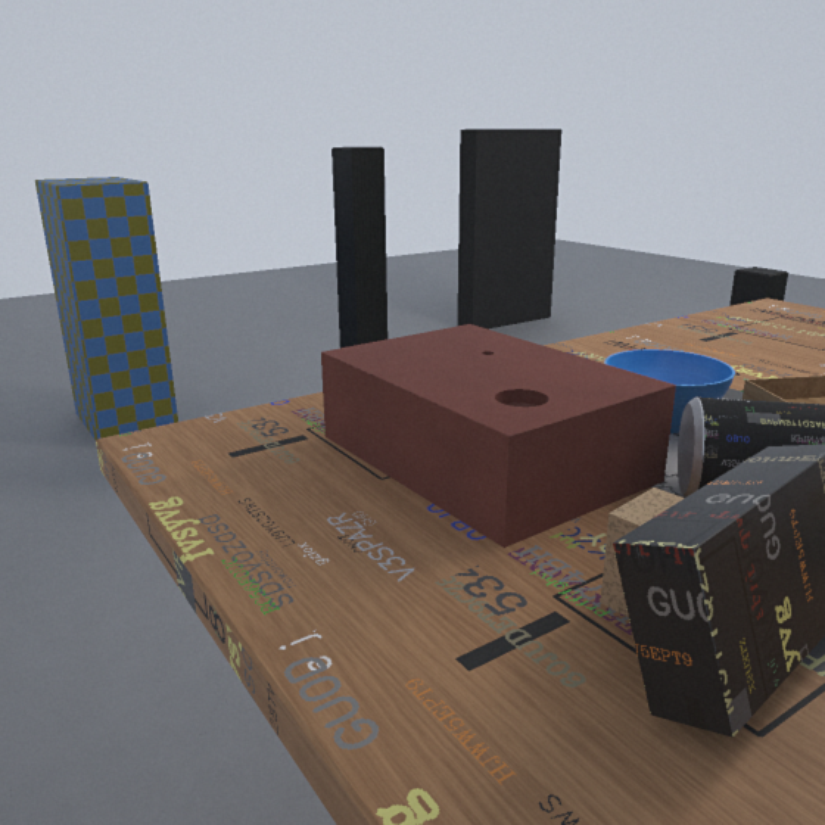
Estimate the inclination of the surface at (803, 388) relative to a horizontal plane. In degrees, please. 90 deg.
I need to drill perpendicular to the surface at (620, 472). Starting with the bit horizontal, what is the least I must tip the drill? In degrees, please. 0 deg.
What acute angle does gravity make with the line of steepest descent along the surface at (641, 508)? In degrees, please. 90 deg.
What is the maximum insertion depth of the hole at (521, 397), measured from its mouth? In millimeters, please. 9 mm.
